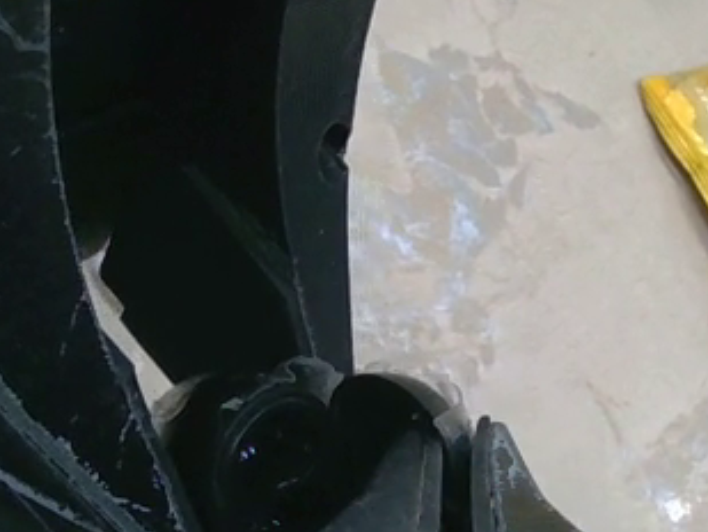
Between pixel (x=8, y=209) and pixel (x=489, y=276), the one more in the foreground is pixel (x=8, y=209).
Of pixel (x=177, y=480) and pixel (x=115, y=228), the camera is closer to pixel (x=177, y=480).
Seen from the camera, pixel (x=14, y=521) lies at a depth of 14.6 cm.
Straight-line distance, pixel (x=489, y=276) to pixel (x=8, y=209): 33.2 cm.
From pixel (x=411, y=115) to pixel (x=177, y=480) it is 31.7 cm.
